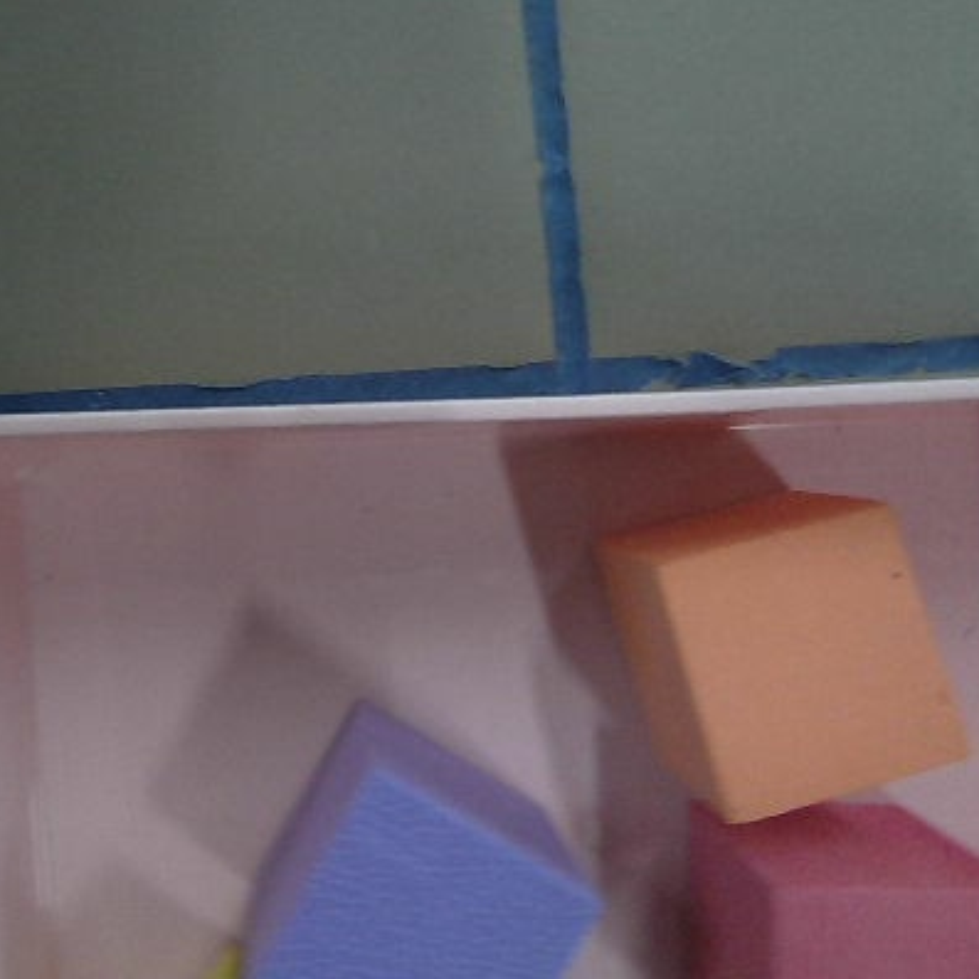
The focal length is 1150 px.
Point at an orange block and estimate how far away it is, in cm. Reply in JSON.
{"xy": [795, 684], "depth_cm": 27.1}
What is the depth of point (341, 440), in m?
0.325
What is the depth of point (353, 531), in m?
0.325
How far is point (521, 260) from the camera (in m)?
0.331
